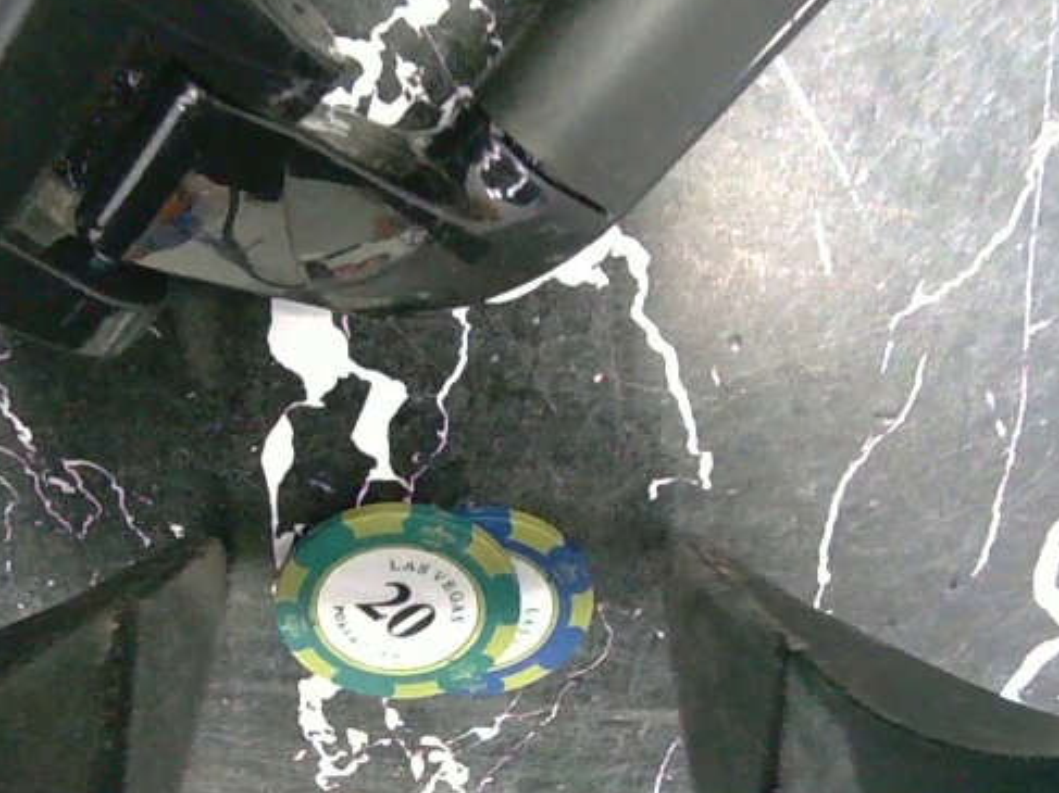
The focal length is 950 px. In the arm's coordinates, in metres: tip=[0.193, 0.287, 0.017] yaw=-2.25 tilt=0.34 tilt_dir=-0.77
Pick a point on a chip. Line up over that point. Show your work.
Chip: pixel (401, 581)
Going straight down, the gripper lands at: (439, 555)
Error right in the picture ≈ -0.005 m
Error up in the picture ≈ -0.003 m
Picture right, in the arm's axes = (cos(yaw), sin(yaw)) = (cos(-2.25), sin(-2.25)) = (-0.628, -0.778)
Picture up, in the arm's axes = (-sin(yaw), cos(yaw)) = (0.778, -0.628)
Move = error right · picture right + error up · picture up = -0.005 · (-0.628, -0.778) + (-0.003) · (0.778, -0.628) = (0.001, 0.006) m
Goal = tip + move = (0.193, 0.287) + (0.001, 0.006) = (0.194, 0.293) m
Distance to move = √(0.001² + 0.006²) = 0.006 m
Lined up already (within 0.02 m)? 0.006 < 0.02, so yes
